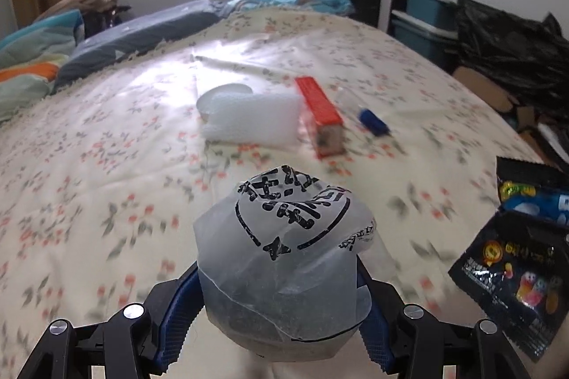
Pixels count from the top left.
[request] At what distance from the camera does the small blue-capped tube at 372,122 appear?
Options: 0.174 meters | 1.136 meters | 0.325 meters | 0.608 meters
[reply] 0.325 meters
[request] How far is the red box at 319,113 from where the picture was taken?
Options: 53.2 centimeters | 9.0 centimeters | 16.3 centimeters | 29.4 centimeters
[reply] 29.4 centimeters
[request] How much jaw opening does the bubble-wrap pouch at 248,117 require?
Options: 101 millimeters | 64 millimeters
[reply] 64 millimeters
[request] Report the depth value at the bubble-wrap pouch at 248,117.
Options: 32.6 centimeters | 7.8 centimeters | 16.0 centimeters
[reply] 32.6 centimeters
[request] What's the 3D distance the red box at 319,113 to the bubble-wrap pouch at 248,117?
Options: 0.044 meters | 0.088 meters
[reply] 0.088 meters
